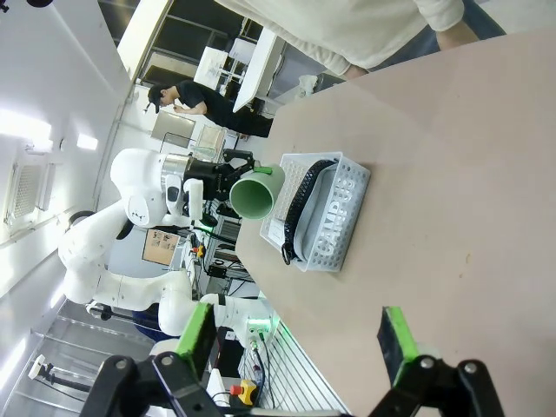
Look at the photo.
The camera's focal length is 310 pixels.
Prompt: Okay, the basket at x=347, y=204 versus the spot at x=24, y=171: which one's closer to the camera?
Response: The basket at x=347, y=204 is nearer.

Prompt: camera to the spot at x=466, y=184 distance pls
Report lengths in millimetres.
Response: Close to 345 millimeters.

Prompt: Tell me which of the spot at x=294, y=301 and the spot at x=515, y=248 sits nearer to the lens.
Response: The spot at x=515, y=248 is closer.

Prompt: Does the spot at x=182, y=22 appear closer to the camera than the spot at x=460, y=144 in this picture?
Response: nope

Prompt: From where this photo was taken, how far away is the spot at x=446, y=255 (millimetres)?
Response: Its depth is about 353 millimeters.

